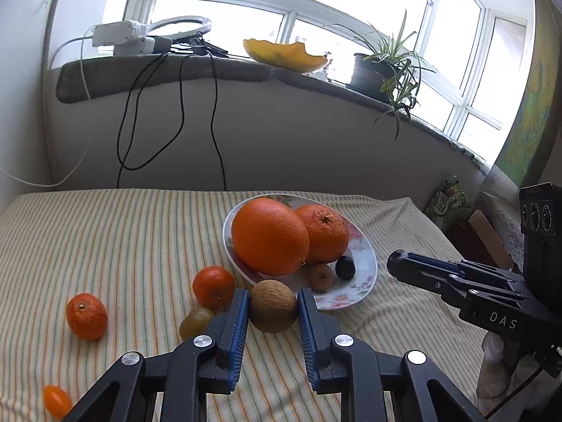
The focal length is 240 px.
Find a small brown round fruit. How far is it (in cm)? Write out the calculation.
Pixel: (272, 300)
Opposite edges: (273, 280), (273, 333)
Size in the image = 333 − 280 = 53 px
True size ≈ 2.6 cm
Distance from the camera = focal length × true size ÷ size in the image = 240 × 2.6 ÷ 53 = 11.8 cm
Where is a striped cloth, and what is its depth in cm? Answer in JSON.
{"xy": [135, 249], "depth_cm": 23.1}
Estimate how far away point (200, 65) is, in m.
0.33
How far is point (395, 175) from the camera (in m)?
0.65
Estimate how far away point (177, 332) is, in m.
0.18
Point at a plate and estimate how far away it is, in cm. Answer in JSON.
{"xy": [344, 293], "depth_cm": 22.8}
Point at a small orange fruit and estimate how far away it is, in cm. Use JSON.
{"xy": [87, 316], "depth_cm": 13.7}
